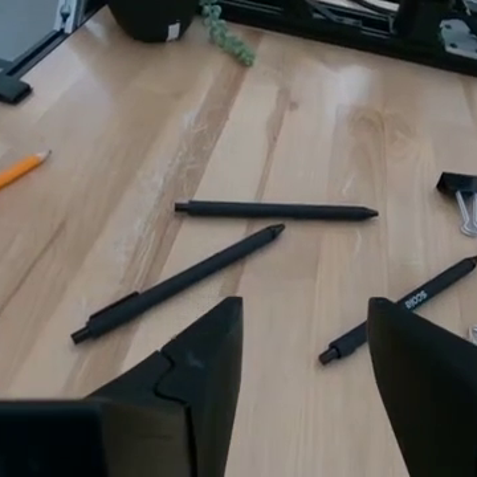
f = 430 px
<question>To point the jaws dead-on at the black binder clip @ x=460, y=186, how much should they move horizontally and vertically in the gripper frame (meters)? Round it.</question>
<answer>Shift 0.14 meters right and 0.02 meters down.</answer>
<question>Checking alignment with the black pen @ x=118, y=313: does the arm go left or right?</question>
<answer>The answer is left.</answer>
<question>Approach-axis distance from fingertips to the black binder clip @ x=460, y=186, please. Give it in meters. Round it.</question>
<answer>That'd be 0.24 meters.</answer>
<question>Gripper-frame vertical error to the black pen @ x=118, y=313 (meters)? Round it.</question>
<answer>Move 0.06 meters down.</answer>
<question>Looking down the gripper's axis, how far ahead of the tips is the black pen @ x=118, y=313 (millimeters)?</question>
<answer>About 105 millimeters, forward only.</answer>
